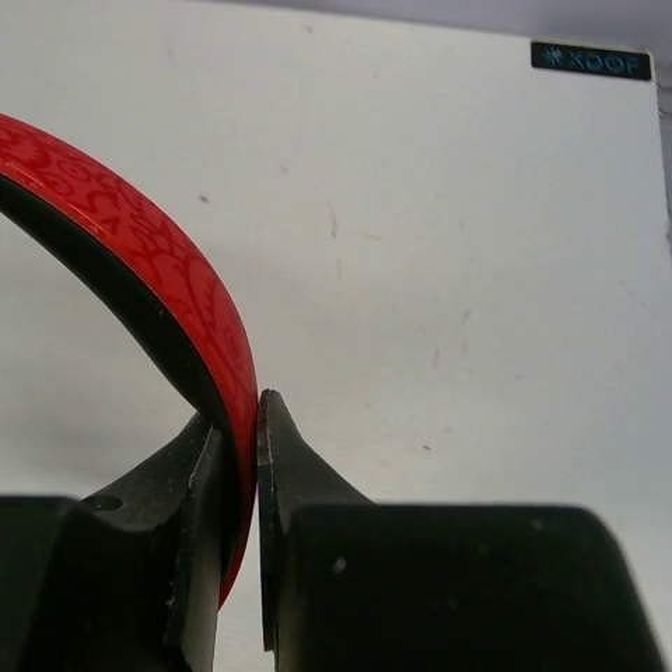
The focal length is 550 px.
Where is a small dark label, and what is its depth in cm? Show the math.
Position in the image: (591, 60)
Opposite edges: (531, 54), (651, 67)
Apparent span = sqrt((651 - 531)^2 + (67 - 54)^2) = 121 px
Real span ≈ 11.1 cm
Distance from the camera = focal length * real span / apparent span = 550 * 11.1 / 121 = 50.5 cm
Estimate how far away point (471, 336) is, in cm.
42.1
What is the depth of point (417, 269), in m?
0.44
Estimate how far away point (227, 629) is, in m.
0.36
